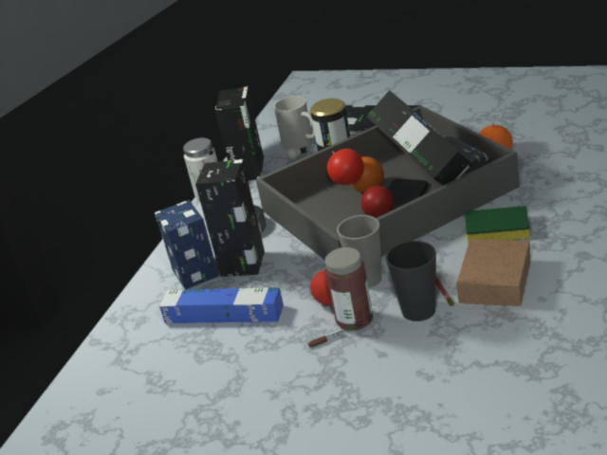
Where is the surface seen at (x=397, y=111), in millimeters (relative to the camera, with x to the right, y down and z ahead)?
(175, -216, 1868)

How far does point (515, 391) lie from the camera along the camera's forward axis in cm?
144.7

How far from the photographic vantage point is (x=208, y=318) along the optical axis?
1.711 metres

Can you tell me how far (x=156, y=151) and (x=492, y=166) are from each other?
9.069ft

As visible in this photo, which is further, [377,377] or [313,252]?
[313,252]

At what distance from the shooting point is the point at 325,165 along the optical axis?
6.619 ft

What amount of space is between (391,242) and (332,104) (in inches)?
16.70

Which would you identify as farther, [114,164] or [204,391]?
[114,164]

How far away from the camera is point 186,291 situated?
173.8 cm

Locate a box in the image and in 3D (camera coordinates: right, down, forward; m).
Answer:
(222, 305), at (-0.136, 0.131, 1.688)

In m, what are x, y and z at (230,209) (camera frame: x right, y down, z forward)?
(-0.126, -0.030, 1.740)

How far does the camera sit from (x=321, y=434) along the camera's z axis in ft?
4.734

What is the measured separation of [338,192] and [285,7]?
3842mm

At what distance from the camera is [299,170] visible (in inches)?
78.28

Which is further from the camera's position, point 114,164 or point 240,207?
point 114,164

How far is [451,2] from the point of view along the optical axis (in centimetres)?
526.9

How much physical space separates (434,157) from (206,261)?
451 mm

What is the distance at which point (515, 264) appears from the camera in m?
1.630
